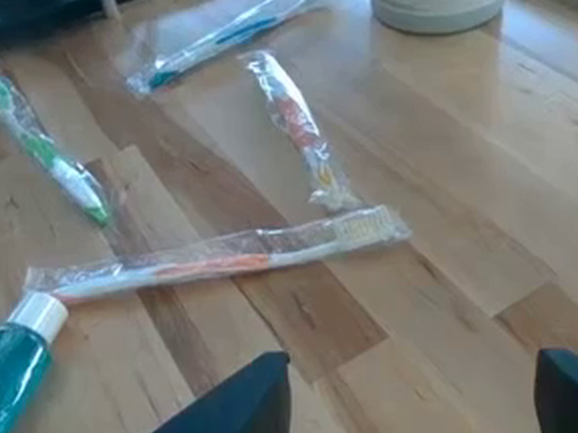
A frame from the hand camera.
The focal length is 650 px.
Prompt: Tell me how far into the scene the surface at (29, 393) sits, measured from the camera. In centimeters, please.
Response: 29.6 centimeters.

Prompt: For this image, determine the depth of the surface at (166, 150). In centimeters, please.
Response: 43.4 centimeters.

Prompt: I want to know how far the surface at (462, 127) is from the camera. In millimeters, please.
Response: 406 millimeters.

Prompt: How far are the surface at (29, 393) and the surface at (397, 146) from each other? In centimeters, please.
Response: 24.3 centimeters.

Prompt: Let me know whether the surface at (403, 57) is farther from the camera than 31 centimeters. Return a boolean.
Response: True

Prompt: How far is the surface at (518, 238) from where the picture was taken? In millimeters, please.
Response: 327 millimeters.

